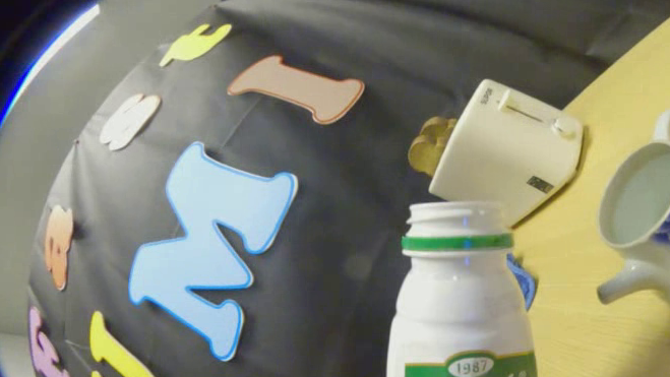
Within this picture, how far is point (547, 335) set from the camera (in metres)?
0.204

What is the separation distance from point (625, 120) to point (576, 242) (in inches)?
6.92

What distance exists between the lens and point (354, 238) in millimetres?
554

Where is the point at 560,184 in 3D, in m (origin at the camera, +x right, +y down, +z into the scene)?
(0.269, -0.017, 0.328)

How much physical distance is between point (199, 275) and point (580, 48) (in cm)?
89.7

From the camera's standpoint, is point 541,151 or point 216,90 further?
point 216,90

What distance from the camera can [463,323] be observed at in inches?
3.27

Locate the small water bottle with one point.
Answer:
(464, 372)

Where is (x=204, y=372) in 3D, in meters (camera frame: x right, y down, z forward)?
(-0.286, 0.355, 0.499)

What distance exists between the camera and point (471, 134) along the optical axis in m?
0.362

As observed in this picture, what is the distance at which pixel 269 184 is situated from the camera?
617 millimetres

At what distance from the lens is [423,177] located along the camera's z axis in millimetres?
581

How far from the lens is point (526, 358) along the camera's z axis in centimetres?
7.8

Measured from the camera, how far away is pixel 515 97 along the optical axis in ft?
1.189

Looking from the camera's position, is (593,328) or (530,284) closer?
(593,328)

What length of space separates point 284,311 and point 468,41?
2.213ft

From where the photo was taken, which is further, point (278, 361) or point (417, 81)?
point (417, 81)

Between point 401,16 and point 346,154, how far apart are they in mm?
376
